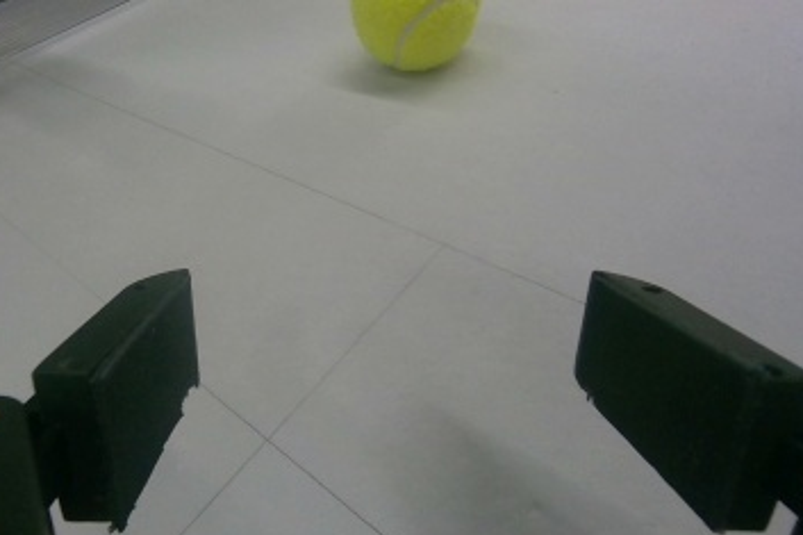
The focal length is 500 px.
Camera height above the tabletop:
13.2cm
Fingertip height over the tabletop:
4.5cm
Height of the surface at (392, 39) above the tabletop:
2.8cm
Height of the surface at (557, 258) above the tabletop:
0.0cm
